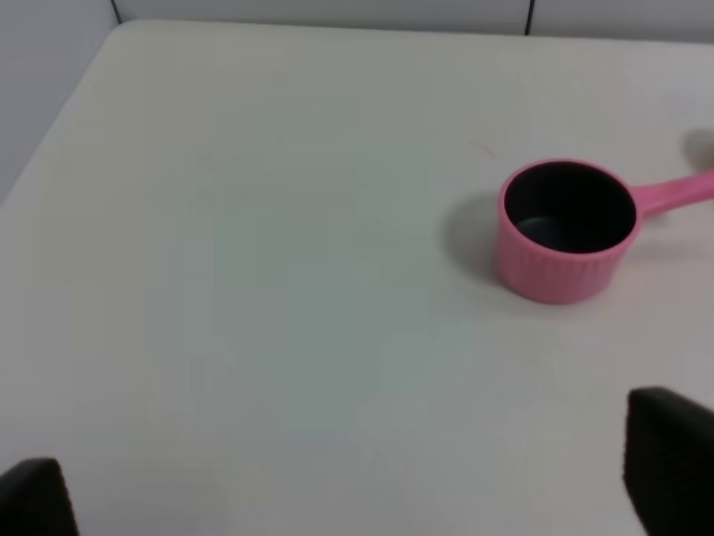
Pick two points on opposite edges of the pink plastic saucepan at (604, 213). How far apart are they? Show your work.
Actual size ≈ 7.6 cm
Opposite edges: (598, 291), (608, 171)
Size in pixels = √((608 - 598)² + (291 - 171)²) = 120 px
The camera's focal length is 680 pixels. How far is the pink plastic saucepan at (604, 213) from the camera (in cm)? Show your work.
Distance from the camera = focal length × actual size / size in pixels = 680 × 7.6 / 120 = 43.1 cm
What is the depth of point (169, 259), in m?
0.485
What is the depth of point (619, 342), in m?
0.433
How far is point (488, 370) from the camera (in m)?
0.421
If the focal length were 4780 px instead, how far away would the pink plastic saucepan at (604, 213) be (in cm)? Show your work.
Distance from the camera = focal length × actual size / size in pixels = 4780 × 7.6 / 120 = 302.7 cm
